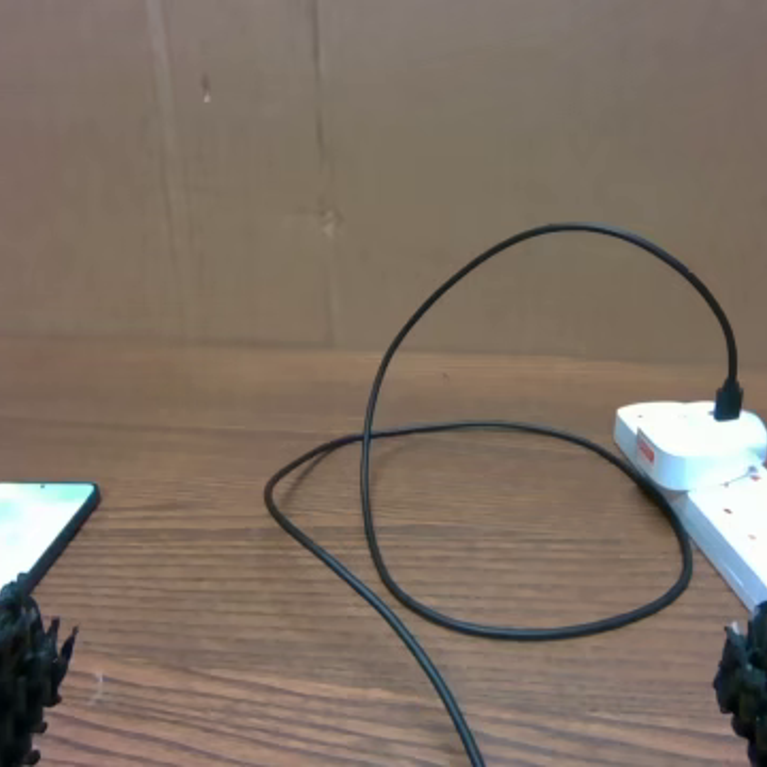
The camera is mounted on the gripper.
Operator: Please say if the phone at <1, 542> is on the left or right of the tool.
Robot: Left
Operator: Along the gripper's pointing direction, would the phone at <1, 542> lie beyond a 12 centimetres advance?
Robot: Yes
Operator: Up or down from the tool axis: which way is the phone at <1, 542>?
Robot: Down
